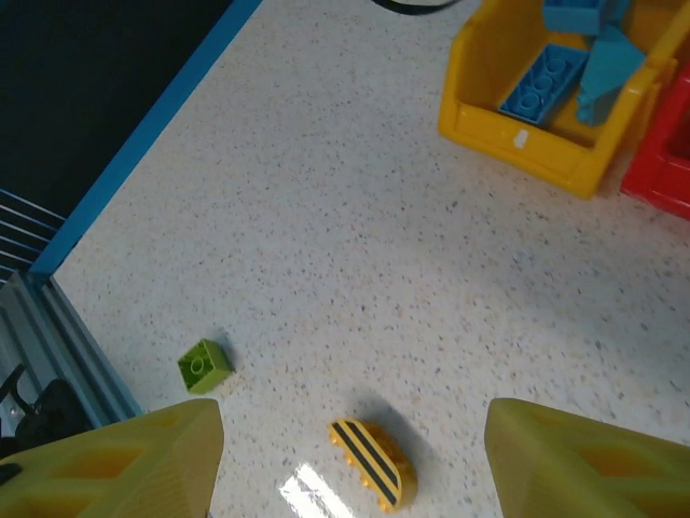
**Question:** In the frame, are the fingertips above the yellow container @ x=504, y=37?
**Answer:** no

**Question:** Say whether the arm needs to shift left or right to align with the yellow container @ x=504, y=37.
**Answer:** right

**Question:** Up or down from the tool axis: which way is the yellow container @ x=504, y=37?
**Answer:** up

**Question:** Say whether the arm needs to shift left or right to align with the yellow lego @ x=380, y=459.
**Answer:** right

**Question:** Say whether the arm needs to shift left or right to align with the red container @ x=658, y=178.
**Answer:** right

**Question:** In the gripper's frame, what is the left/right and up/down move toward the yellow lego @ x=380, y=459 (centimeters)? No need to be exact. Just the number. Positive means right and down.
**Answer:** [2, 14]

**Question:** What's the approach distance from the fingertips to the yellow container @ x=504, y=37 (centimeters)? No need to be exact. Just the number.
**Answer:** 27

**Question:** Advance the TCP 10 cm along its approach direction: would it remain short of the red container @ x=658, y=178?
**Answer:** yes

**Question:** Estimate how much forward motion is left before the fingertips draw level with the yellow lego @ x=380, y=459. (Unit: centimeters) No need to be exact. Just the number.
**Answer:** 10

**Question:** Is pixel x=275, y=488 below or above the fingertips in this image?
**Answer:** below

